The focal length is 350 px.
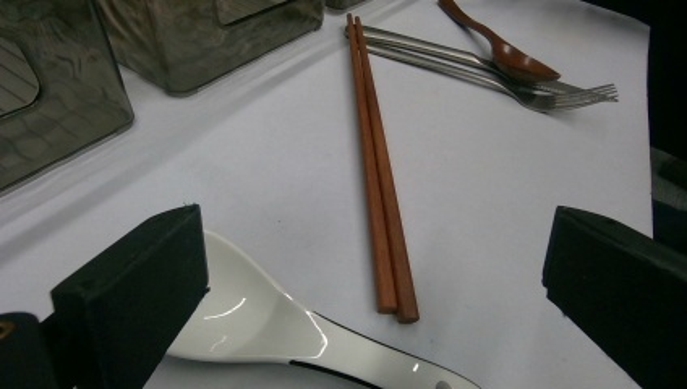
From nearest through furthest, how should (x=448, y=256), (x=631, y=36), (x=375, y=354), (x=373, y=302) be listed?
1. (x=375, y=354)
2. (x=373, y=302)
3. (x=448, y=256)
4. (x=631, y=36)

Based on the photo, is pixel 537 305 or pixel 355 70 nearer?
pixel 537 305

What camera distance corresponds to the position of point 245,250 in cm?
14.9

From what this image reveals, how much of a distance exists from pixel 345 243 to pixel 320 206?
0.077 ft

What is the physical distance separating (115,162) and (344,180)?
11.1 cm

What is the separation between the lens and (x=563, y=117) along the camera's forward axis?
0.261 m

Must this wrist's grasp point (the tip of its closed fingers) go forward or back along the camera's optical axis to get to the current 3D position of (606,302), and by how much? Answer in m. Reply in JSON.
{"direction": "back", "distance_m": 0.044}

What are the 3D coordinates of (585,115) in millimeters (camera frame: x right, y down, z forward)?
(185, -60, 267)

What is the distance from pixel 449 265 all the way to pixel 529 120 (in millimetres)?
150

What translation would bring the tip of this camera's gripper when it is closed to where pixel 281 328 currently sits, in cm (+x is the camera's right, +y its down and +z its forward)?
(-3.1, 3.8, 0.5)

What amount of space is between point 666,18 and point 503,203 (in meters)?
0.435

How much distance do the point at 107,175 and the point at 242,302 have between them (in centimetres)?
9.5

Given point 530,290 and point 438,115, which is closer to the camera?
point 530,290

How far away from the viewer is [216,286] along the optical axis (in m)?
0.124

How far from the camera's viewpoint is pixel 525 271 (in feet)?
0.541

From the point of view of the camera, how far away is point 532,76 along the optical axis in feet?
0.833

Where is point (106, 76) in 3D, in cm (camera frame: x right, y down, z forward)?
(-10.9, -5.4, 16.0)

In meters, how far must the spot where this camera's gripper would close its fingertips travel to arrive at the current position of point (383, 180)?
0.065

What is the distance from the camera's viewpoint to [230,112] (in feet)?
0.669

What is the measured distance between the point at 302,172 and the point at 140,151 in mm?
81

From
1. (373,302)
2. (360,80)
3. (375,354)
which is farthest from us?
(360,80)

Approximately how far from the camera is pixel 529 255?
0.171m

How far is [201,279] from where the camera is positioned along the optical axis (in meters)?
0.084

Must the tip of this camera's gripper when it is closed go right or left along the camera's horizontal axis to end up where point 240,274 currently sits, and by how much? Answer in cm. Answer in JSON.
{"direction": "left", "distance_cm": 4.7}

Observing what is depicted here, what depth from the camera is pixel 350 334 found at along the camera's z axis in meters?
0.118

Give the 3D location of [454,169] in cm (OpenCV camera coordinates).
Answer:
(6.4, -1.5, 20.3)

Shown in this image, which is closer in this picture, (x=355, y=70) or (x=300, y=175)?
(x=300, y=175)
